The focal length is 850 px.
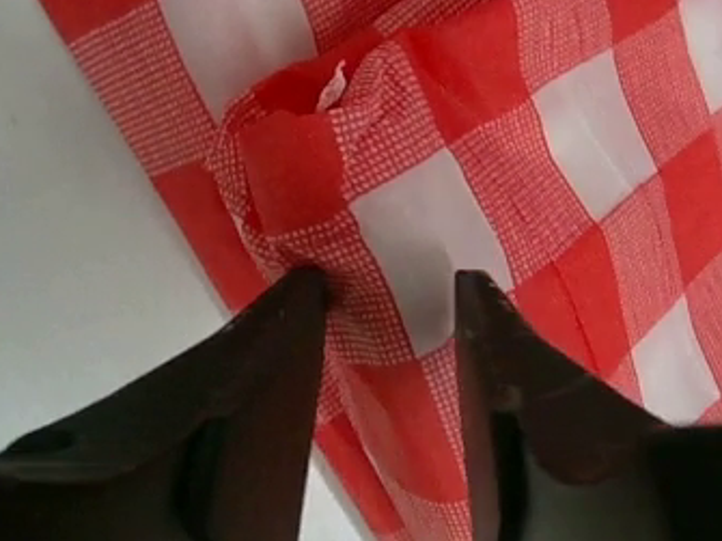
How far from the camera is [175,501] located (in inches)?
2.75

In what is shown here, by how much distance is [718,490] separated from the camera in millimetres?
36

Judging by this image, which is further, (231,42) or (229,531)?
(231,42)

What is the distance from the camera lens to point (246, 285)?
18.6 cm

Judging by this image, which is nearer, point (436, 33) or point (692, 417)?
point (436, 33)

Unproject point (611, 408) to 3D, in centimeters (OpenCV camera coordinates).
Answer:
(2.5, 1.4, 8.5)

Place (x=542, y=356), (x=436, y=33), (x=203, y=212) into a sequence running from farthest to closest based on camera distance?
(x=203, y=212) > (x=436, y=33) > (x=542, y=356)

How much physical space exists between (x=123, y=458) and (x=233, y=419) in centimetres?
1.7

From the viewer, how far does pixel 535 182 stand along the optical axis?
17.2 cm

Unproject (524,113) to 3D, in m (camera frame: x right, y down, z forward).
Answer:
(0.034, -0.032, 0.169)

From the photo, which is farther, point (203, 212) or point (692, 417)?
point (692, 417)

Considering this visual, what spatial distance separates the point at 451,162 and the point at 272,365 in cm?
6.5

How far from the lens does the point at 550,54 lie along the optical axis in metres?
0.17

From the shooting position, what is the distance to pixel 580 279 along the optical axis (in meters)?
0.18

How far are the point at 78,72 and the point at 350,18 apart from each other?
0.188ft

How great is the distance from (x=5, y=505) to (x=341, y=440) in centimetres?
14.9

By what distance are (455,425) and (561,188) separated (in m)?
0.05

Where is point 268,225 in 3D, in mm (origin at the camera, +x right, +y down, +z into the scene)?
(-17, -9, 157)

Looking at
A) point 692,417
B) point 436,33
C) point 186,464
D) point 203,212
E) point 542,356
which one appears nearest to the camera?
point 186,464

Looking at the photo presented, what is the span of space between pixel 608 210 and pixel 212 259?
3.47 inches

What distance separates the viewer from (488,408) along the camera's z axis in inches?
4.04

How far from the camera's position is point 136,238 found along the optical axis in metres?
0.19

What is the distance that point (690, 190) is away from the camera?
19.9cm
